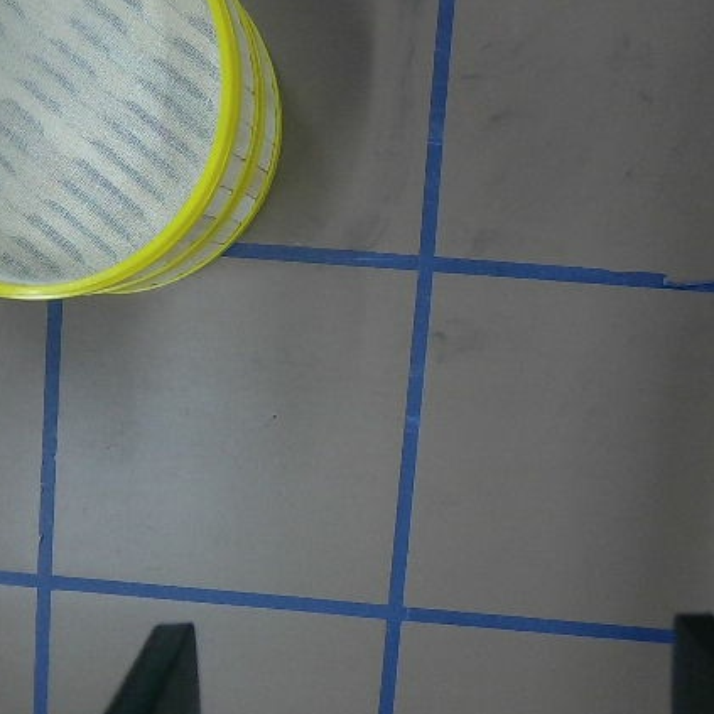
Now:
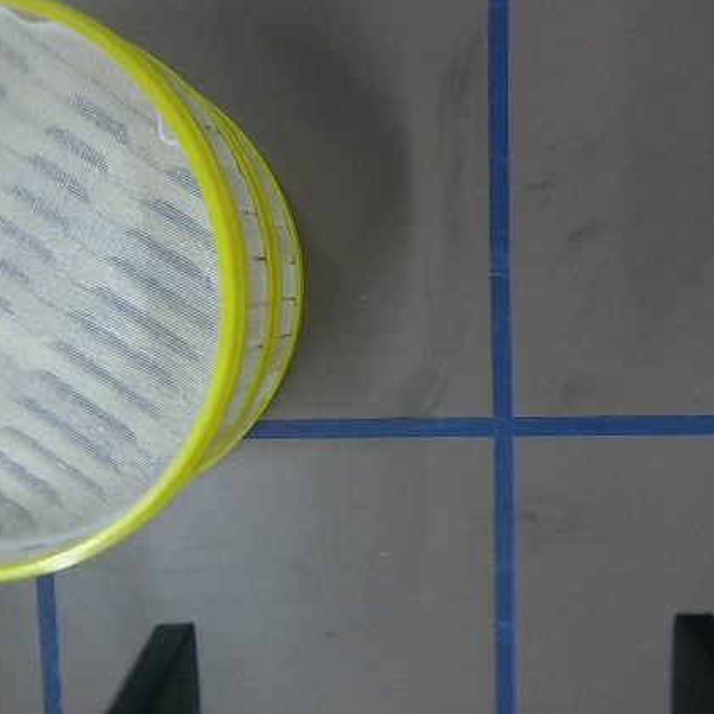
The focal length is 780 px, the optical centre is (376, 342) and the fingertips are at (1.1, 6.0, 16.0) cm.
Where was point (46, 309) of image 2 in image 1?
[86, 112]
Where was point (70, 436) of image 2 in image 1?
[94, 210]
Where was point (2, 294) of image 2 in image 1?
[54, 98]
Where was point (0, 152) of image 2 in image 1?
out of view
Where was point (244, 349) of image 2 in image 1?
[231, 152]
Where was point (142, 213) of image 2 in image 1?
[165, 47]
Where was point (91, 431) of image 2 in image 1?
[112, 207]
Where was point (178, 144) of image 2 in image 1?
out of view
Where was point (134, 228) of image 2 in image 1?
[158, 58]
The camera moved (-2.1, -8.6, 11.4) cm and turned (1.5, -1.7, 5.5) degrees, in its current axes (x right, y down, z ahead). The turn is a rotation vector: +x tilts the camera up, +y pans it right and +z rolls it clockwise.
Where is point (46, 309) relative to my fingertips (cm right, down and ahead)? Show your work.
Match in image 1: (86, 112)
Lens distortion: small
Without the rotation = (86, 112) rotated by (-1.5, 1.7, -5.5) degrees = (95, 164)
Parallax in y = 164 - 309 = -145 px
Pixels from centre = 164 - 342 = -178 px
Depth = (focal length * move down - pixels from centre * move ahead) / parallax = (780 * (-8.6) - (-178) * 11.4) / (-145) = (-6708 - (-2029.2)) / (-145) = -4678.8 / (-145) = 32.3 cm
Right of the camera = (x - centre x) * depth / focal length = (46 - 376) * 32.3 / 780 = -13.7 cm
Down from the camera = (y - centre y) * depth / focal length = (309 - 342) * 32.3 / 780 = -1.4 cm
Offset = (right, down, depth) - fingertips = (-13.7, -1.4, 32.3) - (1.1, 6.0, 16.0) = (-14.8, -7.4, 16.3) cm
Between the fingers? no
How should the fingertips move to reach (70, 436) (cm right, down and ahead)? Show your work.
Match in image 1: (94, 210)
Lens distortion: small
Without the rotation = (94, 210) rotated by (-1.5, 1.7, -5.5) degrees = (111, 258)
Parallax in y = 258 - 436 = -178 px
Pixels from centre = 258 - 342 = -84 px
Depth = (focal length * move down - pixels from centre * move ahead) / parallax = (780 * (-8.6) - (-84) * 11.4) / (-178) = (-6708 - (-957.6)) / (-178) = -5750.4 / (-178) = 32.3 cm
Right of the camera = (x - centre x) * depth / focal length = (70 - 376) * 32.3 / 780 = -12.7 cm
Down from the camera = (y - centre y) * depth / focal length = (436 - 342) * 32.3 / 780 = 3.9 cm
Offset = (right, down, depth) - fingertips = (-12.7, 3.9, 32.3) - (1.1, 6.0, 16.0) = (-13.8, -2.1, 16.3) cm
Between the fingers? no
